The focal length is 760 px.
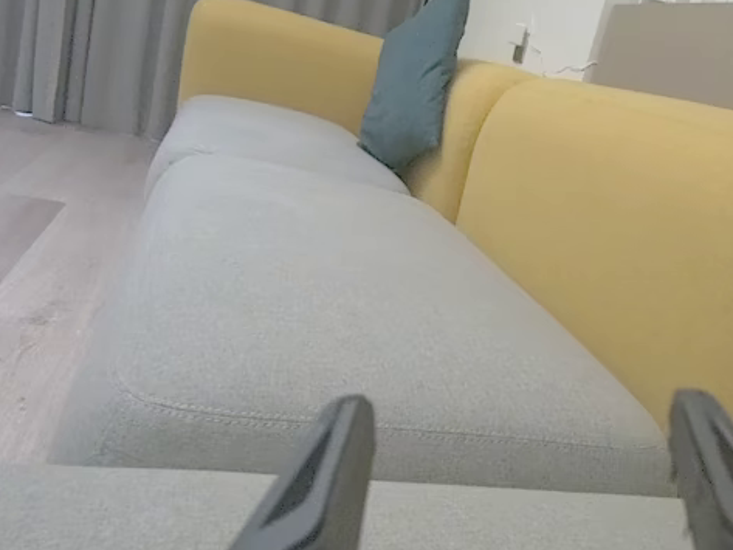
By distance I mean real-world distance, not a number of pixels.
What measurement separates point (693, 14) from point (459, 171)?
1.950 ft

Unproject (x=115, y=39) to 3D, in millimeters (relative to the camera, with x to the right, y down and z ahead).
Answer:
(-1043, -993, 3584)

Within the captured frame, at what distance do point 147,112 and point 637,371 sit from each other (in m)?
3.18

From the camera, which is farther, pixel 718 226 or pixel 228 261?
pixel 228 261

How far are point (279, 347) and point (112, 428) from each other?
0.495 feet

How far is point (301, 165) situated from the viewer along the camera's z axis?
169.3 centimetres

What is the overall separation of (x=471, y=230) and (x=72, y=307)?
0.81 metres

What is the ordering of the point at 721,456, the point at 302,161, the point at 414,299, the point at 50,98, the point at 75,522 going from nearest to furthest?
the point at 721,456 → the point at 75,522 → the point at 414,299 → the point at 302,161 → the point at 50,98

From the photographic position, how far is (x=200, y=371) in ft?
2.13

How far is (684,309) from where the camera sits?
0.82m

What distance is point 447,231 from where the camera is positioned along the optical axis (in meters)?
1.42

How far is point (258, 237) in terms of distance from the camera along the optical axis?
99.5 centimetres

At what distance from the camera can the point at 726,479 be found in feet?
0.26

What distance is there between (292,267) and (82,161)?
224.7cm

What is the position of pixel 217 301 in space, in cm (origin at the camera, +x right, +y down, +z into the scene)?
(-13.9, 2.7, 77.1)

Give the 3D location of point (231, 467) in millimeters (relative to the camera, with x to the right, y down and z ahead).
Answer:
(-103, 150, 605)

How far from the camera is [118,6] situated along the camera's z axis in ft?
11.66

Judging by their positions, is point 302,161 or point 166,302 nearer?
point 166,302

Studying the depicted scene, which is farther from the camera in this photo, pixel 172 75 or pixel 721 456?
pixel 172 75

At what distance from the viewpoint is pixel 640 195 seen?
96.9cm

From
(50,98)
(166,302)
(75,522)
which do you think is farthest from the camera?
(50,98)

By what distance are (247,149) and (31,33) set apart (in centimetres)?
219.5

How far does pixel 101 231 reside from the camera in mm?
2169
